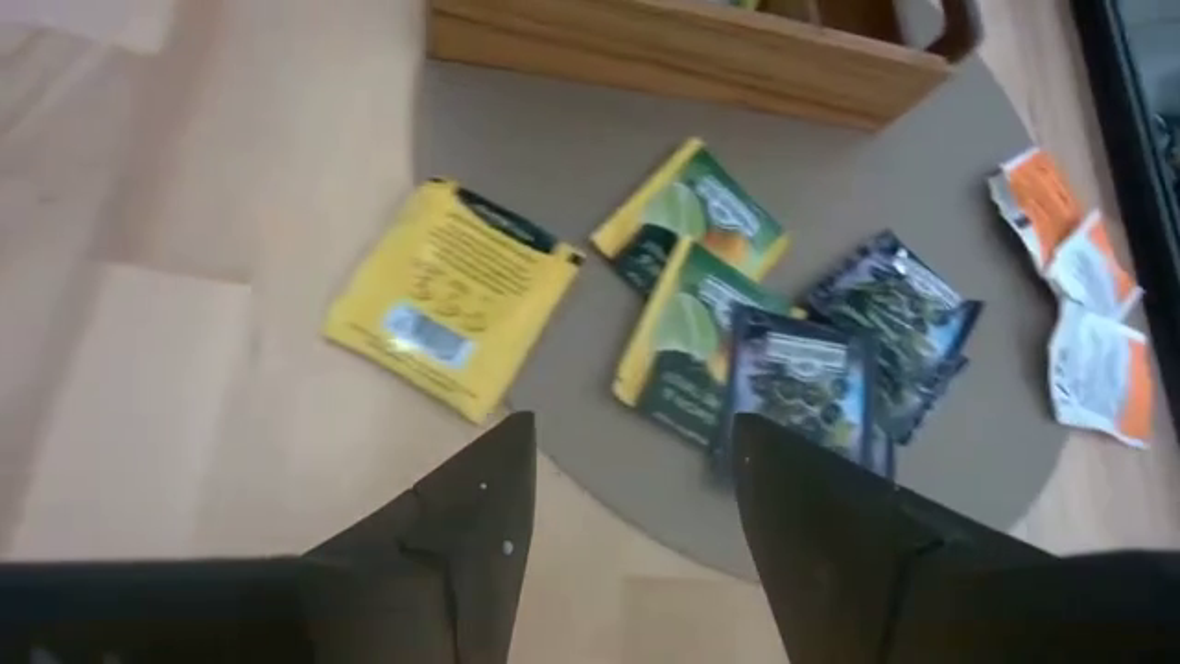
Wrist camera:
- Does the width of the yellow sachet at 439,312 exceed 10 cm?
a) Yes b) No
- b
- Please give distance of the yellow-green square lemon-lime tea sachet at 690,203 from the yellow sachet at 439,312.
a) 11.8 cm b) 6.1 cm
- a
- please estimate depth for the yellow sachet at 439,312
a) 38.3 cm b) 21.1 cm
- b
